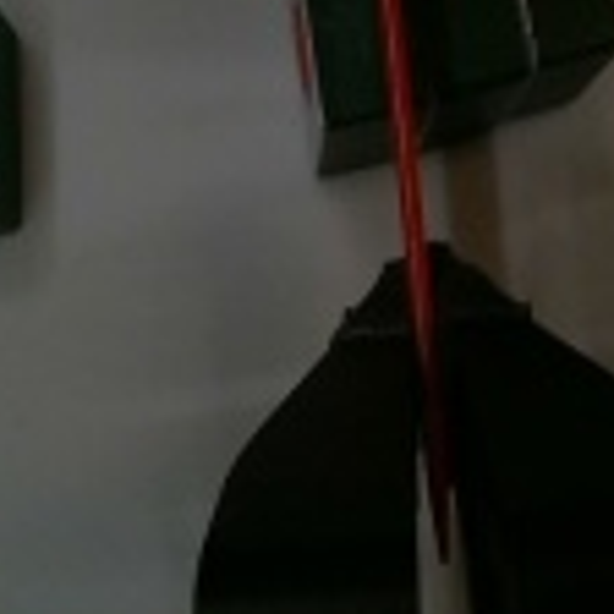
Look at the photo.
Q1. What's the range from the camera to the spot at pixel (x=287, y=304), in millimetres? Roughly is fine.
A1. 193

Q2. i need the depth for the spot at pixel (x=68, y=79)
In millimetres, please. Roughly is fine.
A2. 196

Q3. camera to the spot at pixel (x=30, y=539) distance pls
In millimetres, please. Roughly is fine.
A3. 192

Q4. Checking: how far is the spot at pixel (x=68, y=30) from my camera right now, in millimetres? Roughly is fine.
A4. 197

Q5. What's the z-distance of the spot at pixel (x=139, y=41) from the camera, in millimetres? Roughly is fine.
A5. 197

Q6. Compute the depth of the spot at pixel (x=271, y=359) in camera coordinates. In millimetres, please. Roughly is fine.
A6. 192

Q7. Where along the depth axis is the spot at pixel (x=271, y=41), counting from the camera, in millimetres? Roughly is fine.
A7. 196

